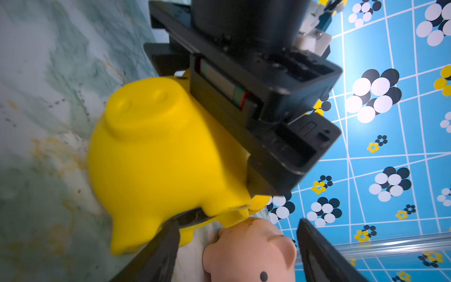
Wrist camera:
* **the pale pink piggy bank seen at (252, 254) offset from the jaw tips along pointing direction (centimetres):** 3.3
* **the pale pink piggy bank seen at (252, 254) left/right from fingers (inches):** 0.7 right
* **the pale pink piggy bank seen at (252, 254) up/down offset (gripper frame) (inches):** 3.3 down
